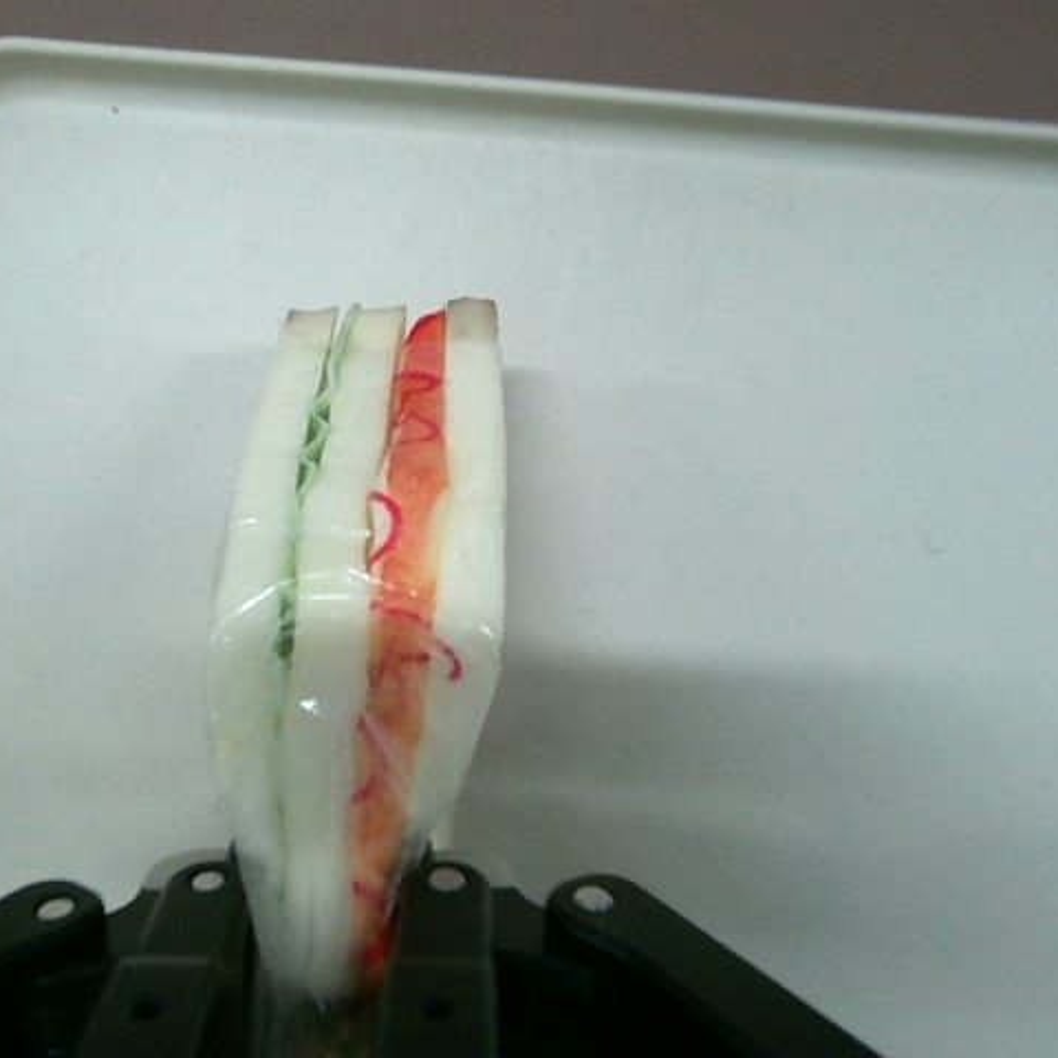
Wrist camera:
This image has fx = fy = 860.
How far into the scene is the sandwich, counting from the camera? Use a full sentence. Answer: The distance between the camera and the sandwich comes out to 125 mm.
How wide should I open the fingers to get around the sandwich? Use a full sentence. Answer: From the image, the width of the sandwich is estimated at 44 mm.
